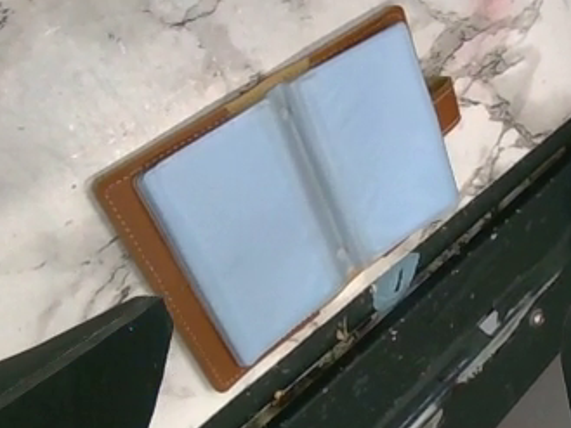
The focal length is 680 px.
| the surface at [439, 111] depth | 31.5 centimetres. |
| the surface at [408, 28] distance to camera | 29.8 centimetres. |
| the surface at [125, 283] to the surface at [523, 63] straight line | 24.8 centimetres. |
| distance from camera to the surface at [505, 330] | 40.5 centimetres. |
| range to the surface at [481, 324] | 39.3 centimetres. |
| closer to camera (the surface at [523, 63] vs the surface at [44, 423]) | The surface at [44, 423]. |
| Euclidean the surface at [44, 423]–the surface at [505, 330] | 34.9 centimetres. |
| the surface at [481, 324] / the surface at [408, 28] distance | 18.7 centimetres. |
